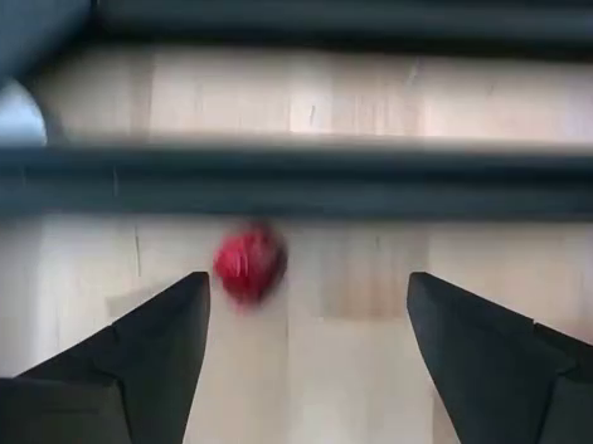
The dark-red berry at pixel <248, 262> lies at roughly 0.11 m from the camera.
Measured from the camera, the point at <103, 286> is 0.12 m away.
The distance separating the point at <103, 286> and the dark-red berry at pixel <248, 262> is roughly 0.05 m.
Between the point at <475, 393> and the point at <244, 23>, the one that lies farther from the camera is the point at <244, 23>.
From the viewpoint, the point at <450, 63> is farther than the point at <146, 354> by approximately 0.07 m.
